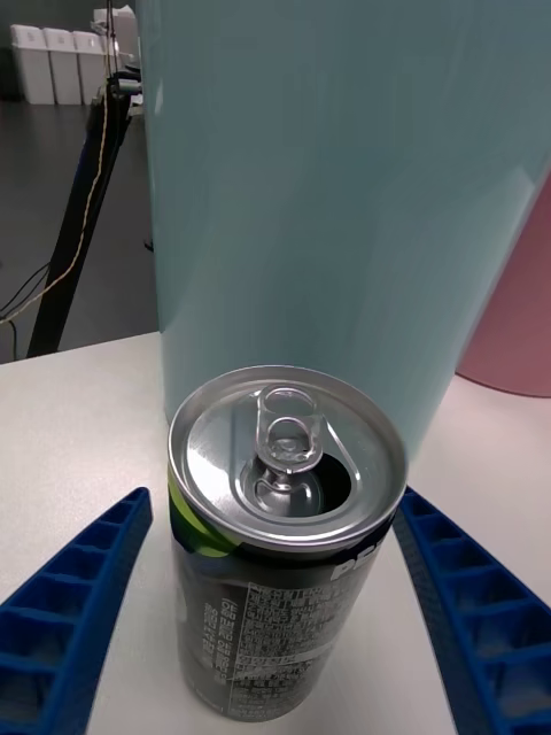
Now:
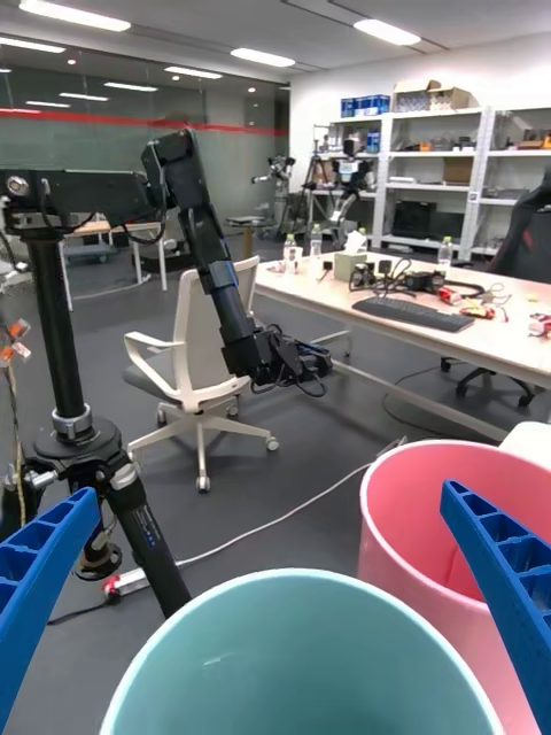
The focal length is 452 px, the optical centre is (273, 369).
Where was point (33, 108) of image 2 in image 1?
out of view
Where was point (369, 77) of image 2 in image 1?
out of view
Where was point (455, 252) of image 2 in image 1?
out of view
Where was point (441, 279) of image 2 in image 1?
out of view
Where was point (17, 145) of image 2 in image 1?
out of view
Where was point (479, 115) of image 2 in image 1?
out of view
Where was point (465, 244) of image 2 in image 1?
out of view
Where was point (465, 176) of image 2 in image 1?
out of view
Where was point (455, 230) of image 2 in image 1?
out of view
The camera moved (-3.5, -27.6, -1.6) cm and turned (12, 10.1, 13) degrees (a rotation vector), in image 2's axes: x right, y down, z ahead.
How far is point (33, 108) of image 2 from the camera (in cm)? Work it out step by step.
Same point in image 1: out of view, so can't triangulate
Depth ≈ 579.2 cm
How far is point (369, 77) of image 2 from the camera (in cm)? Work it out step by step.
Same point in image 1: out of view, so can't triangulate
Depth ≈ 691.2 cm
